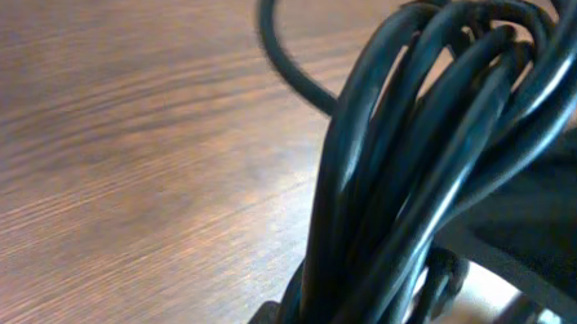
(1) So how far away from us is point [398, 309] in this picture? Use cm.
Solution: 7.3 centimeters.
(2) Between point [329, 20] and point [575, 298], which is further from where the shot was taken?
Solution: Point [329, 20].
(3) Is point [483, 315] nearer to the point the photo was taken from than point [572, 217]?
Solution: No.
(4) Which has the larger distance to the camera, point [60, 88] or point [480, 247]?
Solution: Point [60, 88].
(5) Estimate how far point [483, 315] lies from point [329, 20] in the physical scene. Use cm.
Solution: 34.2 centimeters.
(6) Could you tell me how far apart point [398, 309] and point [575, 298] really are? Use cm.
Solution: 8.4 centimeters.
